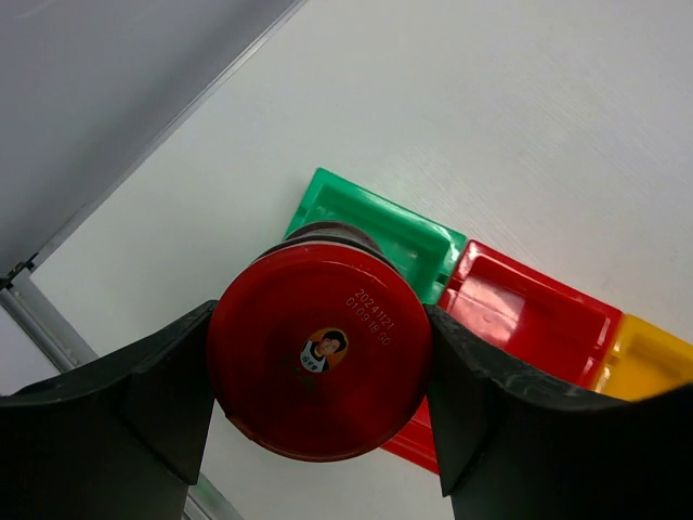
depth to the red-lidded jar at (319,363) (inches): 4
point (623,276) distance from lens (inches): 14
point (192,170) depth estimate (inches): 16
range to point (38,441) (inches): 2
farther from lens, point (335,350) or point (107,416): point (335,350)
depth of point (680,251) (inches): 14
